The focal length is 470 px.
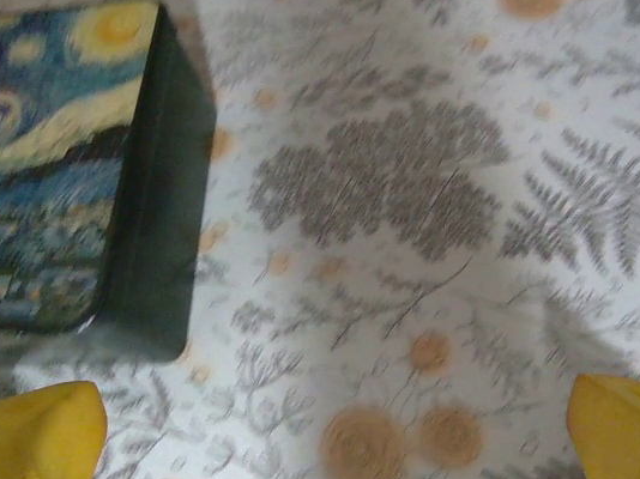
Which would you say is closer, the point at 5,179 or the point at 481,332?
the point at 5,179

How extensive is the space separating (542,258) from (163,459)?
21.7 cm

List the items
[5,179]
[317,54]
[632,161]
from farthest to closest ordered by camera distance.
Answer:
[317,54], [632,161], [5,179]

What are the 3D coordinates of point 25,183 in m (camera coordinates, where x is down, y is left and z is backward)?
(-0.024, 0.128, -0.203)

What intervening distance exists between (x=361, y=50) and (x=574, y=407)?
0.278 meters

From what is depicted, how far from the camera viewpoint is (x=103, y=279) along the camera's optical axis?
0.594ft

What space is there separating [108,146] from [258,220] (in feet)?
0.315

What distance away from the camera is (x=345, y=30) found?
0.327 meters

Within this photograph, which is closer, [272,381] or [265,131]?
[272,381]

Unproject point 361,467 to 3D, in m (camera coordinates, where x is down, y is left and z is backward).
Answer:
(0.105, -0.019, -0.218)

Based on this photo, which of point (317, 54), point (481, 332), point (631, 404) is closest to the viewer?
point (631, 404)

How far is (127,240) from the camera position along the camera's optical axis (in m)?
0.197

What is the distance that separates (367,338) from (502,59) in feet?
0.658

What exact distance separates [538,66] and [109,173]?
260mm

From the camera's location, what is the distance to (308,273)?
259 mm

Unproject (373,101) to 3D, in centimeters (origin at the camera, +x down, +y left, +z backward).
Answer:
(-8.9, -3.4, -29.8)

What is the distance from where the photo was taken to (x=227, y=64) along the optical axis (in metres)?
0.331

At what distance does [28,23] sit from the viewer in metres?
0.247

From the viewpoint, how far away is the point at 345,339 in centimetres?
24.2

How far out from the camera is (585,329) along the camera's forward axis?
225 millimetres

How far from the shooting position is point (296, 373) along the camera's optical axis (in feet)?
0.784

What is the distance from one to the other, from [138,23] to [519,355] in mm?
251

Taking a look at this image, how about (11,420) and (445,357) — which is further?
(445,357)
